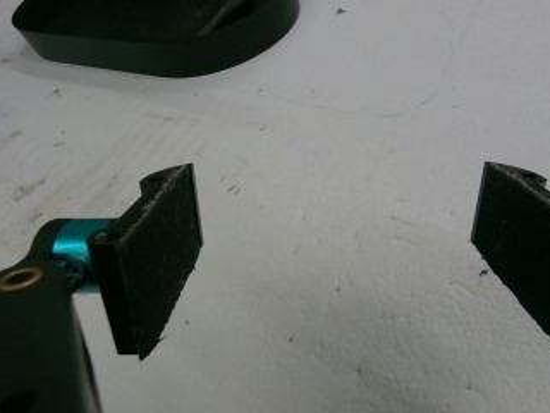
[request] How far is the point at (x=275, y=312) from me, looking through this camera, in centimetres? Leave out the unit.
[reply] 16
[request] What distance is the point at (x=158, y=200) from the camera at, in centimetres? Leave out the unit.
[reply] 9
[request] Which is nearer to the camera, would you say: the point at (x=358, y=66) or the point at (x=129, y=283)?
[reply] point at (x=129, y=283)
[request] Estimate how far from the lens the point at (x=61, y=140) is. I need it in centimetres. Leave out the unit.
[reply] 28
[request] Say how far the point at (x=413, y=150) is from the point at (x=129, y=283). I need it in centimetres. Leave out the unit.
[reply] 16
